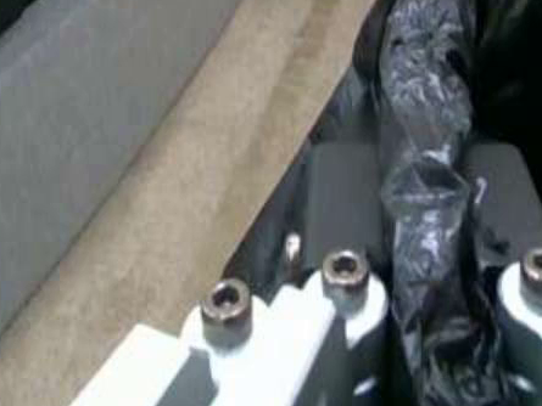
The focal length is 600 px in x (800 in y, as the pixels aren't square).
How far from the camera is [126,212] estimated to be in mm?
711

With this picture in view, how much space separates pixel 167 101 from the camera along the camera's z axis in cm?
81.0

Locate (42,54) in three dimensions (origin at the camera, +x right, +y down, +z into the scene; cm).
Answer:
(-21.6, -10.9, 59.2)

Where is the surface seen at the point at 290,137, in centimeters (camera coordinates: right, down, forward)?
(2.7, -6.5, 77.3)

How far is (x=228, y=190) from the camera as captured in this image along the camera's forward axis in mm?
721

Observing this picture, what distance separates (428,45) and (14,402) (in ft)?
1.753

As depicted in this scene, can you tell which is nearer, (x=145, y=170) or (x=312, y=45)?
(x=145, y=170)

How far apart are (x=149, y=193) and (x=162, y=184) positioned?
18 millimetres

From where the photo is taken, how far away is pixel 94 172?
27.09 inches

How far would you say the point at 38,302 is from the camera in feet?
2.087

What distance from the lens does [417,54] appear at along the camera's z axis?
0.130 meters

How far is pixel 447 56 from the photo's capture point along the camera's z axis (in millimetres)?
129

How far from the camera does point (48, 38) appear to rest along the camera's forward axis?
0.598m

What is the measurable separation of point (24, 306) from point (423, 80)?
576 millimetres

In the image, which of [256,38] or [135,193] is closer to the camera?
[135,193]

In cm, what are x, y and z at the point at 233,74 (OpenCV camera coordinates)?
(-5.3, -14.3, 87.6)

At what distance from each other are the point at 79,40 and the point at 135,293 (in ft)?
0.671

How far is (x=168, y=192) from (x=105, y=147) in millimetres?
81

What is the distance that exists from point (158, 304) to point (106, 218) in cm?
12.7

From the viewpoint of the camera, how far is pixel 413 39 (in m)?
0.132
